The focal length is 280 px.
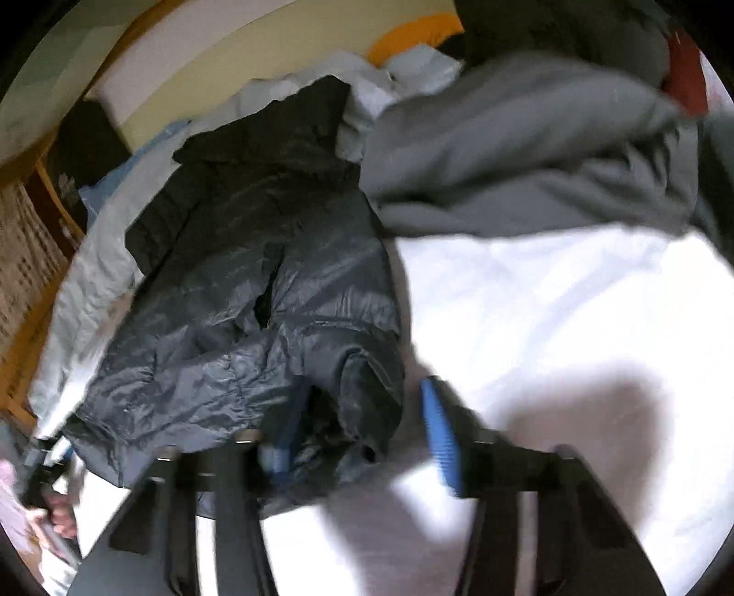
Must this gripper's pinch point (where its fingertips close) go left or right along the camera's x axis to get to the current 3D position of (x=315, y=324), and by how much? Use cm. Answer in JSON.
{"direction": "left", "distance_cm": 2.6}

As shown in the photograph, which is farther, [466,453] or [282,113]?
[282,113]

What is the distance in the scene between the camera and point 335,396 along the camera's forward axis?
0.113m

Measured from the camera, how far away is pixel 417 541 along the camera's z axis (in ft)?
0.279

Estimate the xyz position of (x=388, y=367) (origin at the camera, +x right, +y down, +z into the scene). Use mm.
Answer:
(10, 24, 116)

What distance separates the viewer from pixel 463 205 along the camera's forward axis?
182mm

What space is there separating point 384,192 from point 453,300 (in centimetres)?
9.8

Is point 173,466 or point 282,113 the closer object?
point 173,466

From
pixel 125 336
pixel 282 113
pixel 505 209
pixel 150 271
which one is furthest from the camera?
pixel 150 271

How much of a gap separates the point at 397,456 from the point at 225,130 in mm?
684

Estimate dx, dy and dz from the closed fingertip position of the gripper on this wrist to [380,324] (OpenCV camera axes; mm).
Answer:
(6, -29, 12)

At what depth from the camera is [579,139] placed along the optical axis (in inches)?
4.38

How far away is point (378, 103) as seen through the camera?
383mm

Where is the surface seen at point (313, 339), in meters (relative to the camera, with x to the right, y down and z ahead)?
(-0.025, 0.014, 0.133)

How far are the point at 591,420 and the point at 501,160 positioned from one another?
156 millimetres

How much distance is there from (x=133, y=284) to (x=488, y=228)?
0.814 m

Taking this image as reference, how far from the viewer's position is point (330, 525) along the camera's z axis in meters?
0.104

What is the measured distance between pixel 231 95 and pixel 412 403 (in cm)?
109.7

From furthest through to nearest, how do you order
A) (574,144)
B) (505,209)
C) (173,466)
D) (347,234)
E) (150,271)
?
(150,271), (347,234), (505,209), (574,144), (173,466)

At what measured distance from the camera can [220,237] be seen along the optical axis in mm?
371

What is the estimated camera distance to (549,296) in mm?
124

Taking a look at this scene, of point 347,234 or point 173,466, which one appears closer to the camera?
point 173,466

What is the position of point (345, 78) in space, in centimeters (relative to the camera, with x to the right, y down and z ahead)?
(-3.8, -43.6, 39.7)

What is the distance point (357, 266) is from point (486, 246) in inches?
3.46

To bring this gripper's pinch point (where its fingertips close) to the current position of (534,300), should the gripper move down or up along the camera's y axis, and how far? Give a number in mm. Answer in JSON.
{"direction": "up", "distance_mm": 41}

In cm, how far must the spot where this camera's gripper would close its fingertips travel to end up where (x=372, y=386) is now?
2.0

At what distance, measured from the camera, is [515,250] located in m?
0.160
